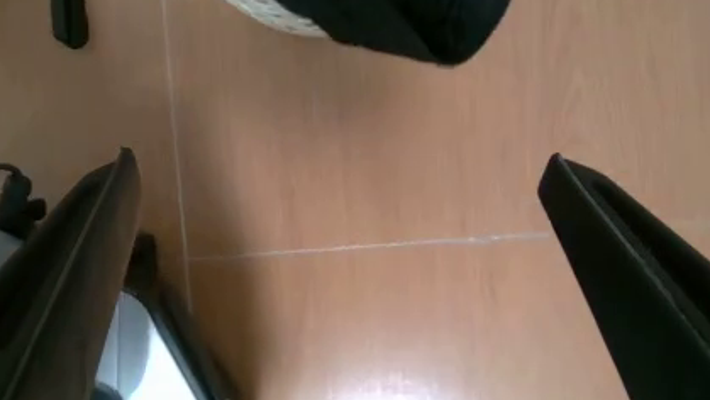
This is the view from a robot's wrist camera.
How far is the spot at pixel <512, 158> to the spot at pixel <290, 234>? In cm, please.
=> Estimated: 30.5 centimeters.
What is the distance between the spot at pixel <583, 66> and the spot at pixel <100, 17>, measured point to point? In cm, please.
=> Straight line: 65.8 centimeters.
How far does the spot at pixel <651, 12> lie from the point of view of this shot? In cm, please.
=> About 70.4 centimeters from the camera.
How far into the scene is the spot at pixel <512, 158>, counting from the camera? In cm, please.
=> I'd say 71.8 centimeters.
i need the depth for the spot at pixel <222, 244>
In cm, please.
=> Roughly 74.4 centimeters.
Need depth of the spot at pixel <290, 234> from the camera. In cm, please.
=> Close to 73.7 centimeters.
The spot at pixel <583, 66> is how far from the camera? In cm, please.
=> The depth is 71.0 centimeters.
